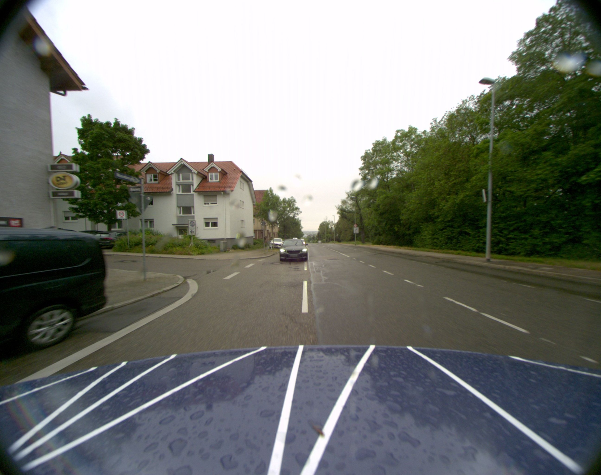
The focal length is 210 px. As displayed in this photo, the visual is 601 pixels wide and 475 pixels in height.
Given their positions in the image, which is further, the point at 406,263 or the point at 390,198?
the point at 390,198

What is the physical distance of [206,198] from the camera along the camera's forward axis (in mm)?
24753

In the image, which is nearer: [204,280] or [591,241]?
[204,280]

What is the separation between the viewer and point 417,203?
22.0m

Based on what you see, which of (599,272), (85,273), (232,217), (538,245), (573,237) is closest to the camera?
(85,273)

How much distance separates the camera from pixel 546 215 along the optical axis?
38.6 ft

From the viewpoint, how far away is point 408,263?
10296 mm

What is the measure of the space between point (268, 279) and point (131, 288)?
470 cm

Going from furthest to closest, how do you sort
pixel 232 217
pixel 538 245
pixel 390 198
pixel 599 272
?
pixel 390 198, pixel 232 217, pixel 538 245, pixel 599 272

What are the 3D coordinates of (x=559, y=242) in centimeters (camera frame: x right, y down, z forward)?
(1455, 15, 1193)

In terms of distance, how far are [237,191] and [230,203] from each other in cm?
321

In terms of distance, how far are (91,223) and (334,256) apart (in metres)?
28.6

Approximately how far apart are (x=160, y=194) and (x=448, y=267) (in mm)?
28398

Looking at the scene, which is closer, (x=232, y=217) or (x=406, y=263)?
(x=406, y=263)

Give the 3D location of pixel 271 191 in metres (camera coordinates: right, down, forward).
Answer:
(-3.86, -6.14, 26.91)

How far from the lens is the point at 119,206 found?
24900 mm

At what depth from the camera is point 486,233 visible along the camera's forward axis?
1508 cm

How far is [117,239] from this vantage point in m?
17.5

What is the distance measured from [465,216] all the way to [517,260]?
7.88 m

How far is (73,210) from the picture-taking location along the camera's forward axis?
20563 mm

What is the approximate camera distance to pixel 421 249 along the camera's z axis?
19260mm

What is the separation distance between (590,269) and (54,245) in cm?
1587

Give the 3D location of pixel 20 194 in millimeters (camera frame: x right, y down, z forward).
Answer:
(-9977, -1598, 7477)
